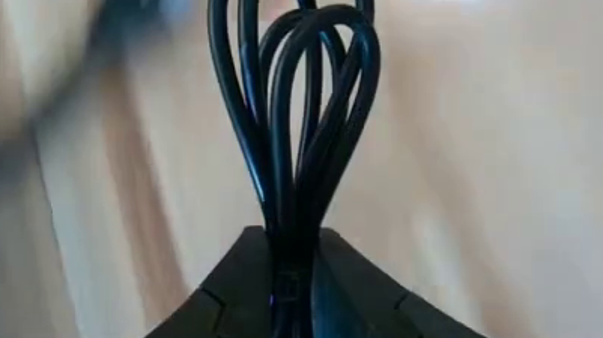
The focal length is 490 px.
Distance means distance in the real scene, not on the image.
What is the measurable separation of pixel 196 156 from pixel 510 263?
0.383ft

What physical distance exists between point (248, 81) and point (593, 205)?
0.14 meters

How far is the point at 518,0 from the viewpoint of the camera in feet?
0.62

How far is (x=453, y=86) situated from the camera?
0.602 ft

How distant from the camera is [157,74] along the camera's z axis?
192mm

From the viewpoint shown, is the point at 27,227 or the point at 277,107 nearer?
the point at 277,107

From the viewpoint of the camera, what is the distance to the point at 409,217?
0.17m

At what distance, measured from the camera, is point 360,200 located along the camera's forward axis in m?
0.18

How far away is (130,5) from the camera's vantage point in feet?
0.65

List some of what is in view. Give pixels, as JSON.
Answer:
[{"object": "coiled black cable", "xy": [292, 66]}]

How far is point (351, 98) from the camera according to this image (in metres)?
0.11

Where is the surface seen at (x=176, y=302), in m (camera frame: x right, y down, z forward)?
(-0.046, 0.049, 0.174)

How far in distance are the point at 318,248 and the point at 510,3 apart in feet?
0.46

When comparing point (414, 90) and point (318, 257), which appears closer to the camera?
point (318, 257)

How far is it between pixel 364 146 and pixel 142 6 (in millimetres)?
109

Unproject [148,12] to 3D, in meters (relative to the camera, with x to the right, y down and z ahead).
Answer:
(-0.064, -0.065, 0.197)

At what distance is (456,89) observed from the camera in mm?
183

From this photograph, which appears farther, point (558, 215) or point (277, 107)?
point (558, 215)
